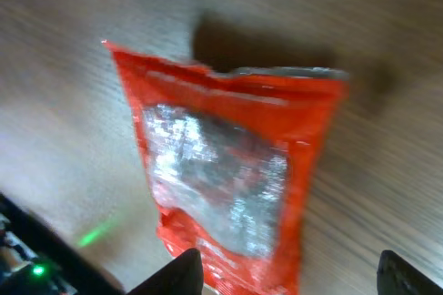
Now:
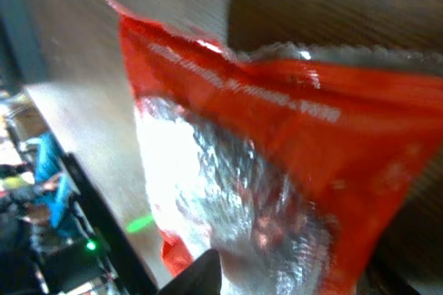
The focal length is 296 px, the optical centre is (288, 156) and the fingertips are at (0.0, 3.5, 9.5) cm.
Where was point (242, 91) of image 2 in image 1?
[223, 95]
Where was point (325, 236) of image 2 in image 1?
[286, 167]
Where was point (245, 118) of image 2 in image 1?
[228, 110]
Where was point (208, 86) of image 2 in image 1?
[199, 94]
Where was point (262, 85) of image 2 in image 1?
[236, 90]
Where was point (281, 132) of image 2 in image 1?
[254, 114]
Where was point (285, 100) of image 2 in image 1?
[253, 97]
